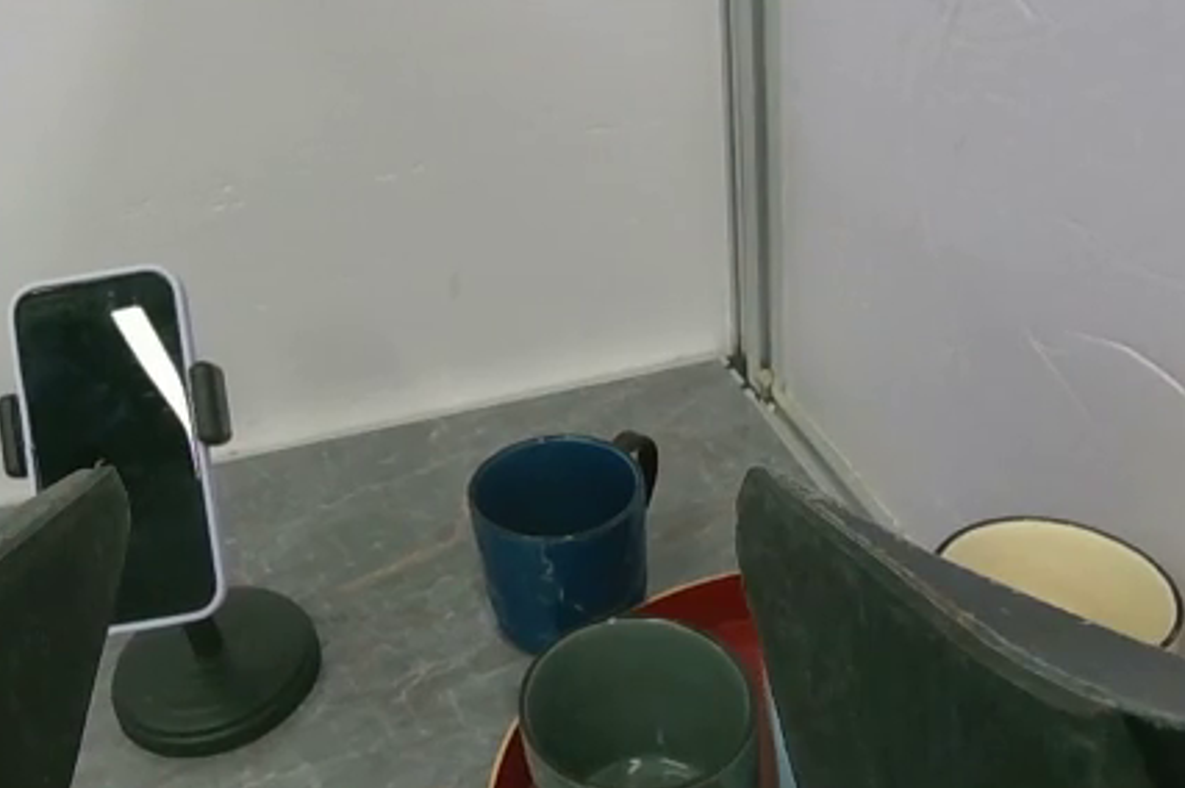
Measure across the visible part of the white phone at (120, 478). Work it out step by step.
Physical size ≈ 14.8 cm
Opposite edges: (92, 275), (141, 627)
Apparent size = √((141 − 92)² + (627 − 275)²) = 355 px
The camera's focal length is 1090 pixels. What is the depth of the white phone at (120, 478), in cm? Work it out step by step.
Distance = focal length × physical size ÷ apparent size = 1090 × 14.8 ÷ 355 = 45.4 cm
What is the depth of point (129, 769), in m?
0.539
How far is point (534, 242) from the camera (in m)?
0.778
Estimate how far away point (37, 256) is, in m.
0.731
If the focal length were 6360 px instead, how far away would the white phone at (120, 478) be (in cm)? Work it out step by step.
Distance = focal length × physical size ÷ apparent size = 6360 × 14.8 ÷ 355 = 265.1 cm
